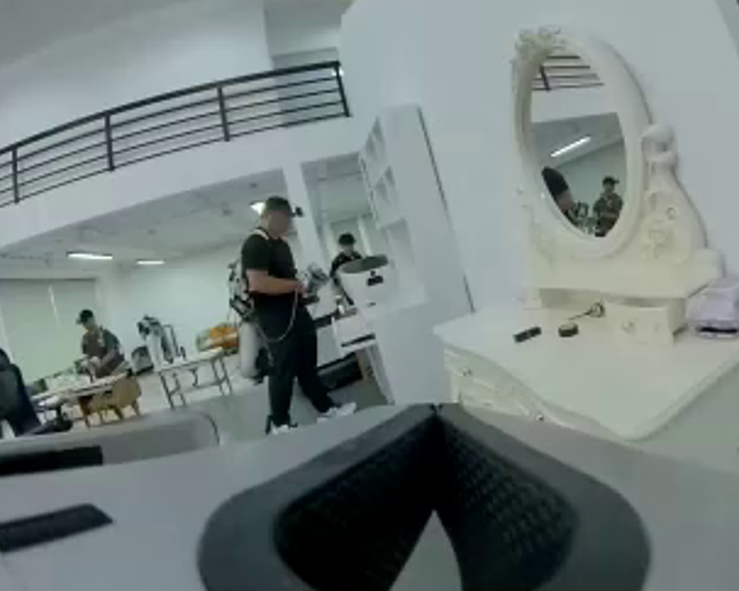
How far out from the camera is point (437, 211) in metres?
2.05

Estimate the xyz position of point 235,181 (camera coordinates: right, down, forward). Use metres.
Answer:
(-1.630, -1.295, 4.238)

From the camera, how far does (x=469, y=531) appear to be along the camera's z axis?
98 mm

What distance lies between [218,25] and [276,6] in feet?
2.99

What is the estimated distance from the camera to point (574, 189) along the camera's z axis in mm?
973

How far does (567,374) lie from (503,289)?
1054 mm

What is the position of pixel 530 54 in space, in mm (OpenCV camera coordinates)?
(456, -699, 859)

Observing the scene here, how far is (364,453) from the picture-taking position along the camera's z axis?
0.297 feet

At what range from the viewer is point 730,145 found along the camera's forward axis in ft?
1.49

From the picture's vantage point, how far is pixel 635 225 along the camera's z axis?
0.73 m

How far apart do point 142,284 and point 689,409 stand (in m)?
6.71

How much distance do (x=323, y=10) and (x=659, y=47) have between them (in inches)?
216.52

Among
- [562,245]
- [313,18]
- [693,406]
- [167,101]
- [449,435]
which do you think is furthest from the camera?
[313,18]

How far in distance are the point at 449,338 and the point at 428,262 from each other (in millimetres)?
933

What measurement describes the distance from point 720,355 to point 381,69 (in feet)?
9.20

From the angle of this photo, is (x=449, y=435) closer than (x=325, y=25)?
Yes

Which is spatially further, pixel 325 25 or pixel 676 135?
pixel 325 25

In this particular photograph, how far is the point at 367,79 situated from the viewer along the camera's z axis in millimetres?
3034

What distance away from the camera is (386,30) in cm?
214.8

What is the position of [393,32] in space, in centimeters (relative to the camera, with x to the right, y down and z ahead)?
(10.2, -169.6, 203.0)

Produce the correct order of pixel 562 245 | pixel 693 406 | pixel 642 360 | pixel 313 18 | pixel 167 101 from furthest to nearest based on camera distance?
1. pixel 313 18
2. pixel 167 101
3. pixel 562 245
4. pixel 642 360
5. pixel 693 406

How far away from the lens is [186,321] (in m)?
5.78

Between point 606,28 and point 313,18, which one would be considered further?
point 313,18
